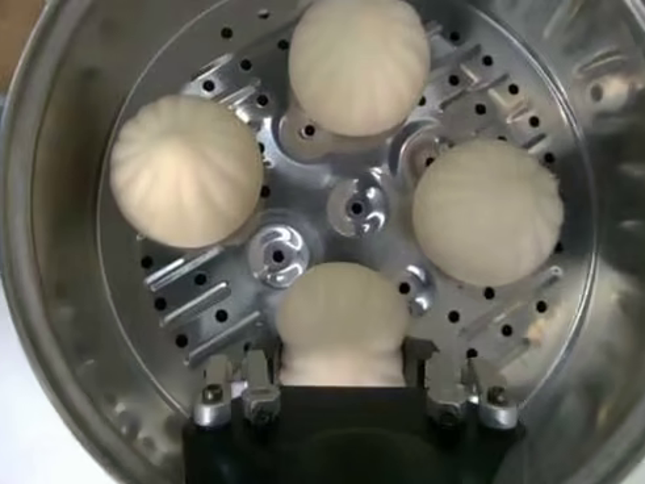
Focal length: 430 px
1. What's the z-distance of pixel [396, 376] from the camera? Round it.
Around 8 inches.
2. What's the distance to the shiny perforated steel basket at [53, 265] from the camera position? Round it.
Around 7 inches.
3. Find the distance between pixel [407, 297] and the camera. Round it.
Around 9 inches.
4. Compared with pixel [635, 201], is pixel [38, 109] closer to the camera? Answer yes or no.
Yes.
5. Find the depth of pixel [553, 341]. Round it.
Around 9 inches.
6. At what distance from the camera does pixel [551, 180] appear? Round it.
Around 8 inches.
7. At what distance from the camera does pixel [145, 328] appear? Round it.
Around 9 inches.
